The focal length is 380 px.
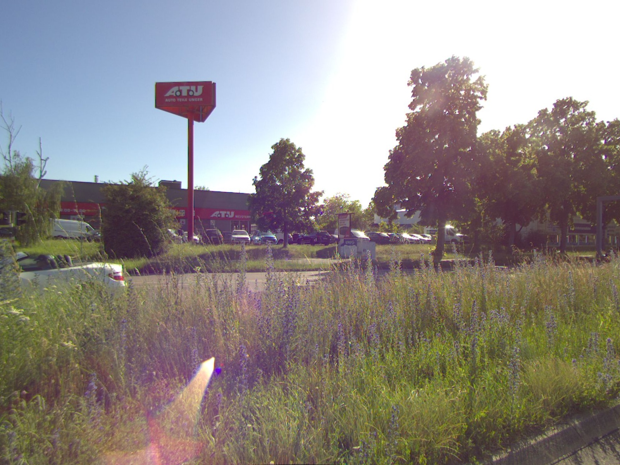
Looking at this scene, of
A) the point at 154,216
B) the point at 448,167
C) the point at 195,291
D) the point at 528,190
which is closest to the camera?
the point at 195,291

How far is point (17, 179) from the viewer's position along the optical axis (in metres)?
28.2

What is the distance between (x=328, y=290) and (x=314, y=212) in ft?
86.9

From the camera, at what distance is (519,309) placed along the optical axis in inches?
225

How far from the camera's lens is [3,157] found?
1161 inches

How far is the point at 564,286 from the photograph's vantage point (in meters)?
6.49

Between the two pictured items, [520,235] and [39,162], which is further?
[520,235]

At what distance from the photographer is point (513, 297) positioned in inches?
239

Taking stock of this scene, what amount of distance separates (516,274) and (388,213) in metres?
25.8

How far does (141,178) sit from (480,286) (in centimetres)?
2700

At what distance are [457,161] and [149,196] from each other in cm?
2348

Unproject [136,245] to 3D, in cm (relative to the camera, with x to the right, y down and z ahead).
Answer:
(-1231, 85, 2685)

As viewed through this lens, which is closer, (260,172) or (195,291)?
(195,291)

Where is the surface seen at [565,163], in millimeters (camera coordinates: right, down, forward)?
(26132, -6772, 39697)

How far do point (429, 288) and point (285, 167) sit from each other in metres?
26.9

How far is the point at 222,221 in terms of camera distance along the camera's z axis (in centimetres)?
5771

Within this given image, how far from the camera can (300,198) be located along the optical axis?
30.1m

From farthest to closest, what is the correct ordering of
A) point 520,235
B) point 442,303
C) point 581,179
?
point 520,235 → point 581,179 → point 442,303

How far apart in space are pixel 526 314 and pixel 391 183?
1131 inches

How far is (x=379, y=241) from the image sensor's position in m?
40.8

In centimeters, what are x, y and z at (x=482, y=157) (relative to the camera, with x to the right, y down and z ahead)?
(1391, -580, 3119)

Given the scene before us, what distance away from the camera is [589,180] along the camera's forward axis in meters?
40.8

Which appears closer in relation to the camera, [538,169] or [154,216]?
[154,216]
